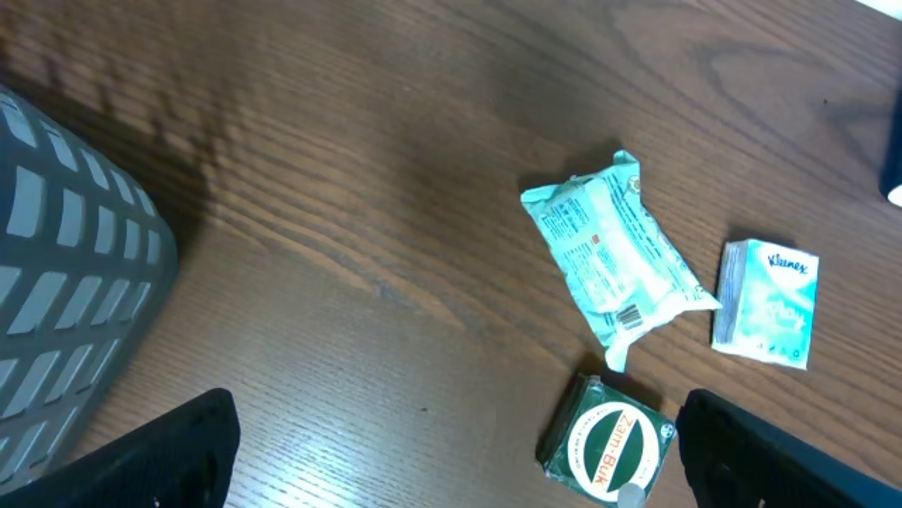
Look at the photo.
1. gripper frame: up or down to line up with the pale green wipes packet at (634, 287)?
Down
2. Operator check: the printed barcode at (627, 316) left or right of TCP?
Right
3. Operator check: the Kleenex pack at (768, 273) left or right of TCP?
Right
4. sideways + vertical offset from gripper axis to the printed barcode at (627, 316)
Right by 10.4 cm / down by 8.1 cm
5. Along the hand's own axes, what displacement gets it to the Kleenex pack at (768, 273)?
Right by 19.9 cm / down by 6.4 cm / forward by 18.3 cm
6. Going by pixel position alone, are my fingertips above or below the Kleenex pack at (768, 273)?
Below
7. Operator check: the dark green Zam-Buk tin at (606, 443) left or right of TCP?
Right
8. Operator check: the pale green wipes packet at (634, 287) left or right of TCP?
Right
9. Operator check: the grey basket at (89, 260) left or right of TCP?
Left
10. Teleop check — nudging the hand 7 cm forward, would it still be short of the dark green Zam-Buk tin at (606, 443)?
Yes
